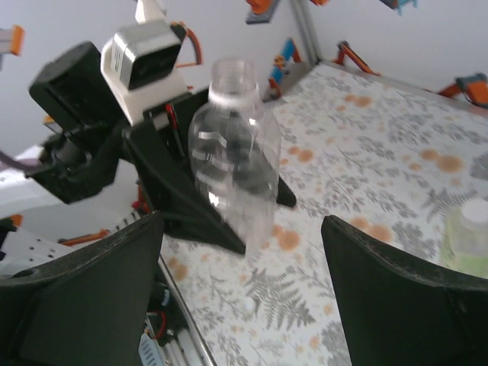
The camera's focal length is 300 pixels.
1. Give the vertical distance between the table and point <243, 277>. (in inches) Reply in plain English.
Relative to the table, the height of point <243, 277> is 0.0 in.
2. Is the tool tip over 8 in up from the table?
Yes.
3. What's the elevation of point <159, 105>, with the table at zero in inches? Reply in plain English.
Relative to the table, the height of point <159, 105> is 17.4 in.
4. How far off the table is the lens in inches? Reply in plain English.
The lens's height over the table is 21.7 in.
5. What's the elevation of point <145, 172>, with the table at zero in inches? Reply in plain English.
Relative to the table, the height of point <145, 172> is 16.9 in.
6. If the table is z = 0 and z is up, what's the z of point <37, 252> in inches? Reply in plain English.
Point <37, 252> is 11.0 in above the table.
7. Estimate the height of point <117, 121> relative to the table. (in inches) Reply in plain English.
Relative to the table, the height of point <117, 121> is 16.7 in.
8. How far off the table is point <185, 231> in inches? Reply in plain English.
Relative to the table, the height of point <185, 231> is 14.8 in.
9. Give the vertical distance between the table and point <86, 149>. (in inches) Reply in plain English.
Measured up from the table, point <86, 149> is at 16.5 in.
